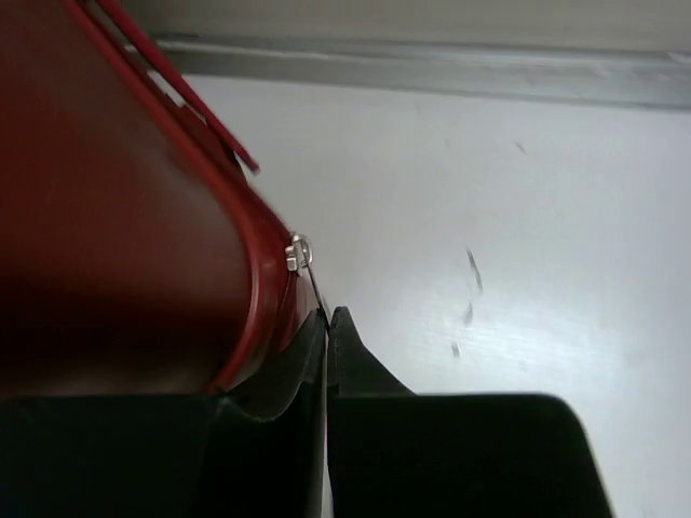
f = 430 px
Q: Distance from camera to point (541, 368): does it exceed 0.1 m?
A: Yes.
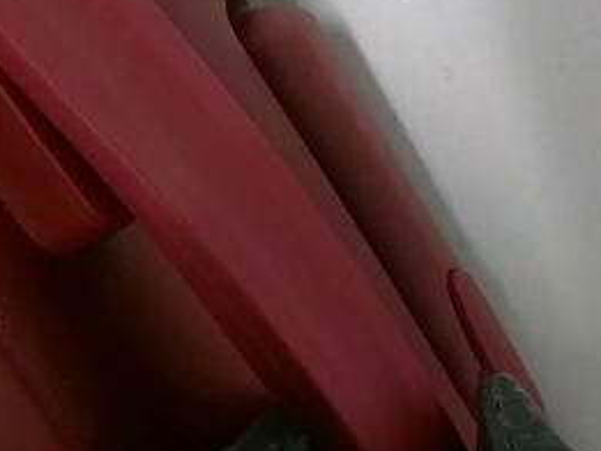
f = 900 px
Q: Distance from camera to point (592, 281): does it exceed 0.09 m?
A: Yes.
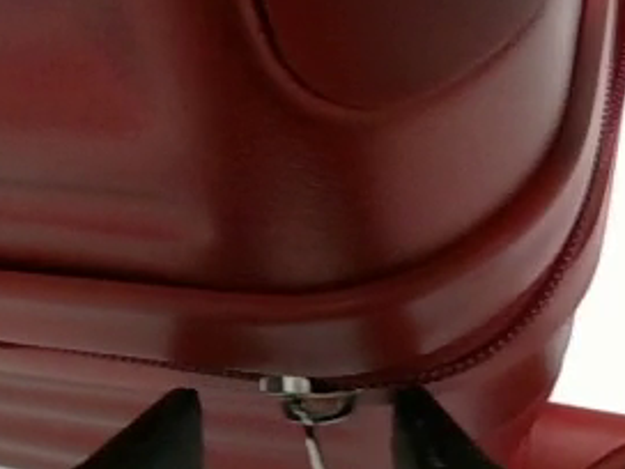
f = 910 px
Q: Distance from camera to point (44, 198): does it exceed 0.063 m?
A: Yes.
